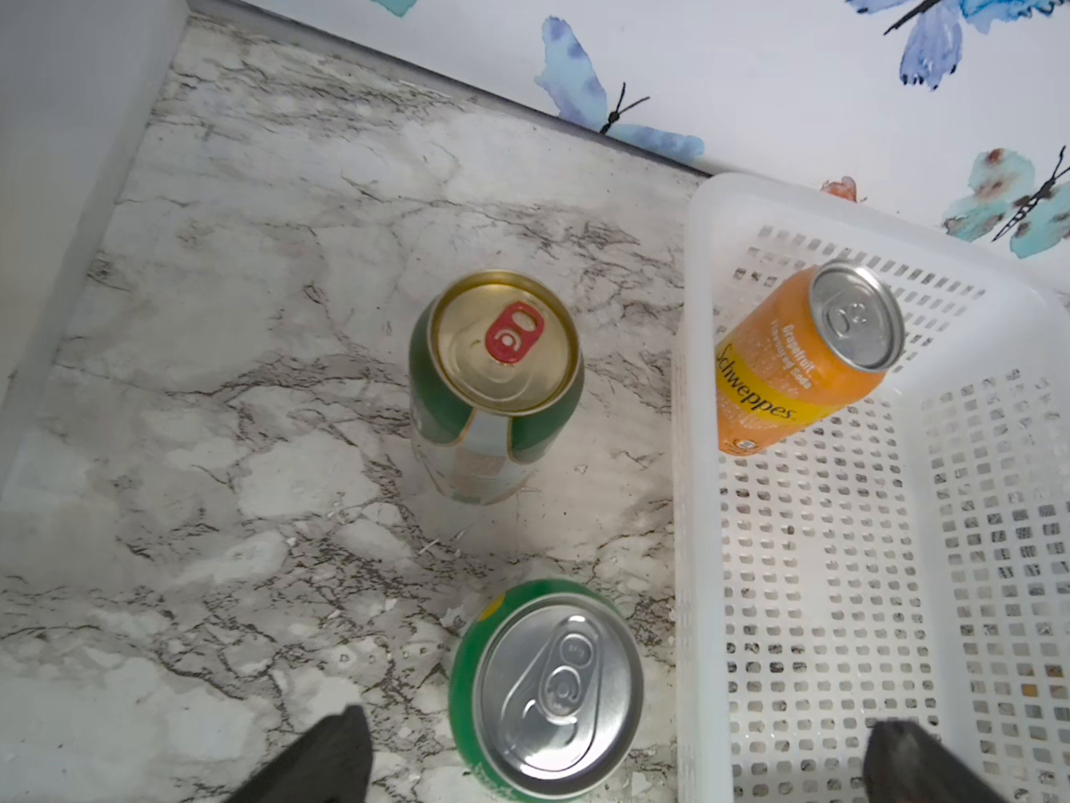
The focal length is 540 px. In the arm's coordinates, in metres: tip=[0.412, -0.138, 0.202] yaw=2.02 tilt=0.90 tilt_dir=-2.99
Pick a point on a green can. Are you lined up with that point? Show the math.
Green can: at (547, 687)
Going straight down, the gripper lands at: (531, 715)
Offset right in the picture ≈ 0.004 m
Offset up in the picture ≈ 0.007 m
Picture right, in the arm's axes = (cos(yaw), sin(yaw)) = (cos(2.02), sin(2.02)) = (-0.434, 0.901)
Picture up, in the arm's axes = (-sin(yaw), cos(yaw)) = (-0.901, -0.434)
Move = offset right · picture right + offset up · picture up = 0.004 · (-0.434, 0.901) + 0.007 · (-0.901, -0.434) = (-0.008, 0.001) m
New position = tip + move = (0.412, -0.138) + (-0.008, 0.001) = (0.404, -0.137) m
Distance to move = √((-0.008)² + 0.001²) = 0.008 m
Lined up (within 0.02 m)? 0.008 < 0.02, so yes
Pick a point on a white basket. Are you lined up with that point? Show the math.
White basket: at (909, 561)
Going straight down, the gripper lands at: (531, 715)
Offset right in the picture ≈ 0.276 m
Offset up in the picture ≈ 0.075 m
Picture right, in the arm's axes = (cos(yaw), sin(yaw)) = (cos(2.02), sin(2.02)) = (-0.434, 0.901)
Picture up, in the arm's axes = (-sin(yaw), cos(yaw)) = (-0.901, -0.434)
Move = offset right · picture right + offset up · picture up = 0.276 · (-0.434, 0.901) + 0.075 · (-0.901, -0.434) = (-0.187, 0.216) m
New position = tip + move = (0.412, -0.138) + (-0.187, 0.216) = (0.225, 0.078) m
Distance to move = √((-0.187)² + 0.216²) = 0.286 m
Lined up (within 0.02 m)? 0.286 ≥ 0.02, so no
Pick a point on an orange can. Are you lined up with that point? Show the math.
Orange can: at (813, 347)
Going straight down, the gripper lands at: (531, 715)
Offset right in the picture ≈ 0.115 m
Offset up in the picture ≈ 0.133 m
Picture right, in the arm's axes = (cos(yaw), sin(yaw)) = (cos(2.02), sin(2.02)) = (-0.434, 0.901)
Picture up, in the arm's axes = (-sin(yaw), cos(yaw)) = (-0.901, -0.434)
Move = offset right · picture right + offset up · picture up = 0.115 · (-0.434, 0.901) + 0.133 · (-0.901, -0.434) = (-0.170, 0.046) m
New position = tip + move = (0.412, -0.138) + (-0.170, 0.046) = (0.242, -0.092) m
Distance to move = √((-0.170)² + 0.046²) = 0.176 m
Lined up (within 0.02 m)? 0.176 ≥ 0.02, so no
